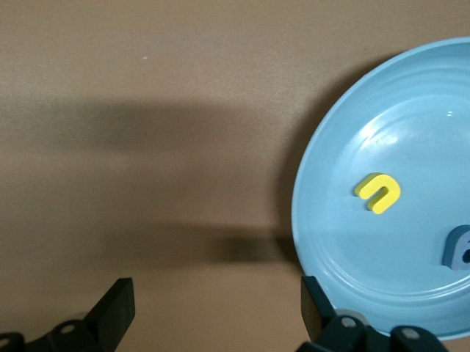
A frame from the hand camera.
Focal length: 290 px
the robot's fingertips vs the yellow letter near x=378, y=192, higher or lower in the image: lower
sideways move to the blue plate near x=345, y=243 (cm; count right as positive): +8.8
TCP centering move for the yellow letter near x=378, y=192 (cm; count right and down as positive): +10.7, -4.6
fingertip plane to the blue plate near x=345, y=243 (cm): 3.6
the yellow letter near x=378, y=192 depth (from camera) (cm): 19.2
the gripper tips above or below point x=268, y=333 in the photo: above
